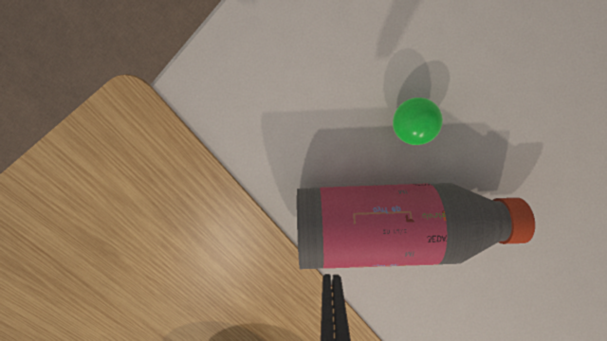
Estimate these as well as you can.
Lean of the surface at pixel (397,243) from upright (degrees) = 77°
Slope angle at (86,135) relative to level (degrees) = 0°
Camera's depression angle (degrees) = 62°
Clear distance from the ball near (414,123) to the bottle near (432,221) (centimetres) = 2.7 cm
